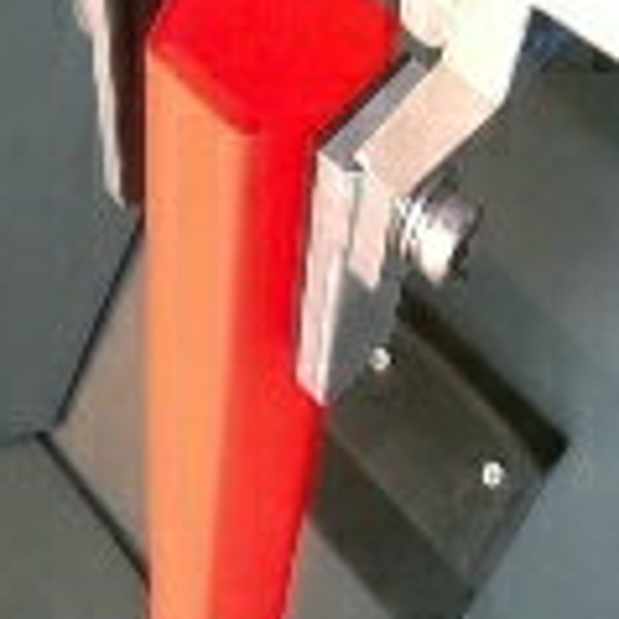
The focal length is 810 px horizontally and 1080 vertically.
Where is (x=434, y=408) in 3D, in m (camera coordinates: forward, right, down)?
(0.452, 0.067, 0.041)

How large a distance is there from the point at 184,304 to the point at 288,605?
1.245ft

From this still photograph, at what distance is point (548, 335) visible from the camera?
1.428ft

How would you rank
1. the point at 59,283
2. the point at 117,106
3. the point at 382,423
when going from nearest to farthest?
the point at 117,106 < the point at 382,423 < the point at 59,283

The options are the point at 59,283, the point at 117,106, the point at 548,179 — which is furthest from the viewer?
the point at 59,283

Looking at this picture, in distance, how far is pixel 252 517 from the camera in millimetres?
179

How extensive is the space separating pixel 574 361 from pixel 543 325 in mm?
21

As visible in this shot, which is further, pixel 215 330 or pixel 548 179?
pixel 548 179

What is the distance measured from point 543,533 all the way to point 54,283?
12.83 inches

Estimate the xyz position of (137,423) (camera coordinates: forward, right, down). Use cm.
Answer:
(54.5, -11.8, 5.9)

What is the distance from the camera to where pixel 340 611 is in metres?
0.486

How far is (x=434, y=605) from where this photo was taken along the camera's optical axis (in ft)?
1.434

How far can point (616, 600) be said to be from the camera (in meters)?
0.423

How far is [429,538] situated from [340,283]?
1.146ft

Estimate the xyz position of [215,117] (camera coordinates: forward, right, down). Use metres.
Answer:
(0.119, -0.014, -0.021)

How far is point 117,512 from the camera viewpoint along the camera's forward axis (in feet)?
1.819

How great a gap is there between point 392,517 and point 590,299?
13.4 cm

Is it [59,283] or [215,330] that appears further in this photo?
[59,283]

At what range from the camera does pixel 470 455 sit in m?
0.445

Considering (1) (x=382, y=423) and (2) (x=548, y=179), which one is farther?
(1) (x=382, y=423)

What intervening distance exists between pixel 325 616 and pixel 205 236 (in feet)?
1.271

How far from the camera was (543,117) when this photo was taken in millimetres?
435

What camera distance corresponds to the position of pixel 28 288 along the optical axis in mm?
533
